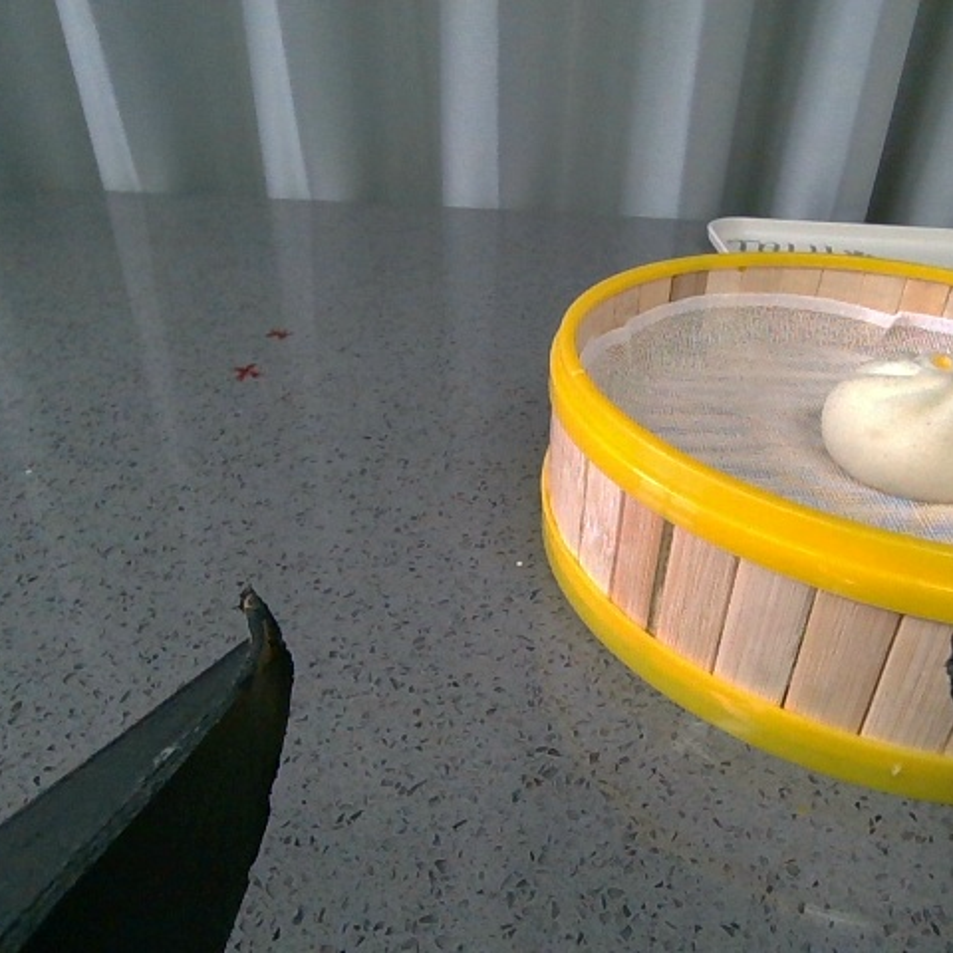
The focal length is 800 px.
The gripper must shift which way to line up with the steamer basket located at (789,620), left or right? right
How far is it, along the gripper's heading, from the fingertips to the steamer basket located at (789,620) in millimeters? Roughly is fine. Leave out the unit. 61
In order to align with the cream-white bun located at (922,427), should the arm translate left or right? right
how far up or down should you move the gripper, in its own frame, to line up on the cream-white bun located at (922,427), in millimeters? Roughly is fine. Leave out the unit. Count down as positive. 34
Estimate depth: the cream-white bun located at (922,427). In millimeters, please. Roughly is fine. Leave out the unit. 237
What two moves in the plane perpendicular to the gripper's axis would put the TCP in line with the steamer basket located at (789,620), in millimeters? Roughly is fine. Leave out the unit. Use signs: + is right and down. (46, 45)
